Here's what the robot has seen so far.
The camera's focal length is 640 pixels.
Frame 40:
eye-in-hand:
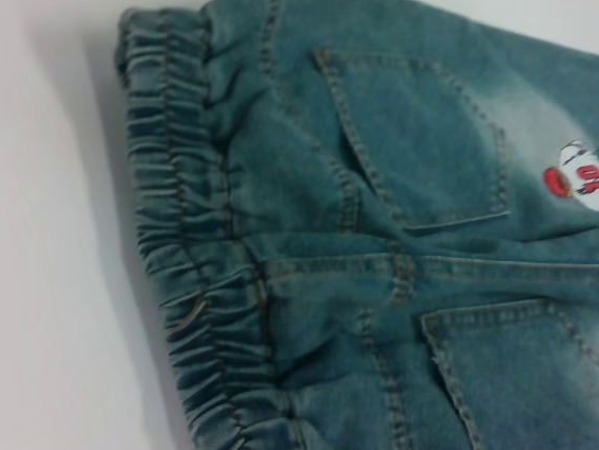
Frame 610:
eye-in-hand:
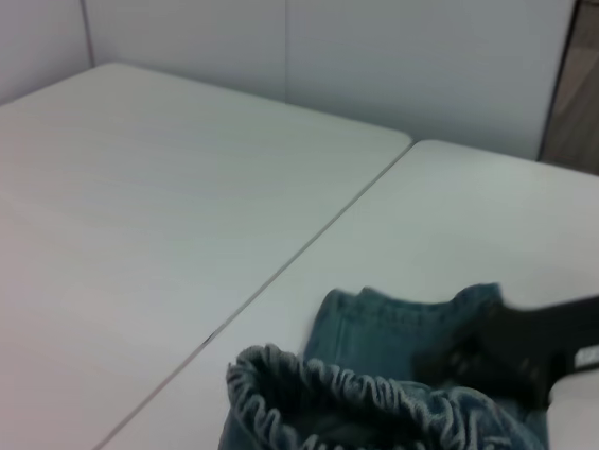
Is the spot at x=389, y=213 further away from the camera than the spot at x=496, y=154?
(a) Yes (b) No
(b)
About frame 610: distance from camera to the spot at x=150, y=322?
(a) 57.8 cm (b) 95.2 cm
(a)
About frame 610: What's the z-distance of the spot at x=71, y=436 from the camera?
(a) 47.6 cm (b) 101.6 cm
(a)
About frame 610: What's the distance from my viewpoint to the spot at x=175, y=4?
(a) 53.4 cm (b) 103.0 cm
(b)
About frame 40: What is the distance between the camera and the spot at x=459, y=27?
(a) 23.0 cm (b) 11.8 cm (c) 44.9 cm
(c)
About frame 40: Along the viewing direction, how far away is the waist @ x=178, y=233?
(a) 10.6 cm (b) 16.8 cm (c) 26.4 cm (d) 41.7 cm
(c)
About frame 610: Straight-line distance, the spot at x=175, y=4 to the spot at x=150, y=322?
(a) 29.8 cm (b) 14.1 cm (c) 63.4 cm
(c)
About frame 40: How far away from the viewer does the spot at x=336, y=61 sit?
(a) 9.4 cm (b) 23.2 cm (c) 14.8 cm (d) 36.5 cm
(d)
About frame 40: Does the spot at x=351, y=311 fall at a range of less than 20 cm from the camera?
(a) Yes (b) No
(b)
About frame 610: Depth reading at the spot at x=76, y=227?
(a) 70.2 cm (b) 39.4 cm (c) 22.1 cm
(a)
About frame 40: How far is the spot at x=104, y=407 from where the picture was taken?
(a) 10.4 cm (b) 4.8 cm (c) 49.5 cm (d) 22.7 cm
(d)
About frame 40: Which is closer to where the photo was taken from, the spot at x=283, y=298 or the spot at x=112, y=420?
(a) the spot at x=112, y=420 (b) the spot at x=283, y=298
(a)
